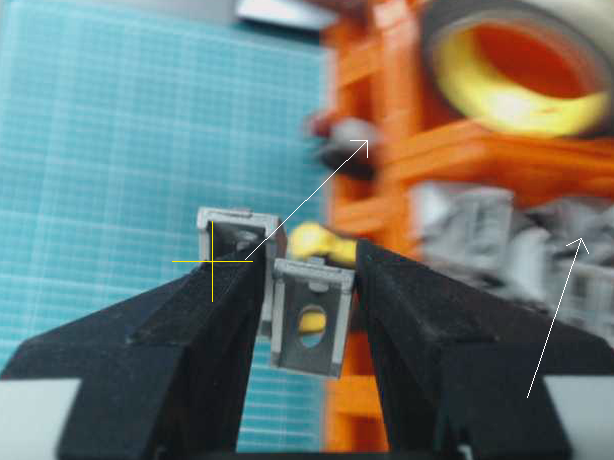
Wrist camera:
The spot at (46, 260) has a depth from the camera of 20 inches.
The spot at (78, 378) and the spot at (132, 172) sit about 19 inches from each other.
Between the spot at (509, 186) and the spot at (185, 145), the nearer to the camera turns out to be the spot at (509, 186).
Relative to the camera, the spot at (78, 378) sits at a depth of 3 inches.
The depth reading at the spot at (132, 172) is 21 inches.
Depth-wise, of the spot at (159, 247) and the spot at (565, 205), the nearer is the spot at (565, 205).
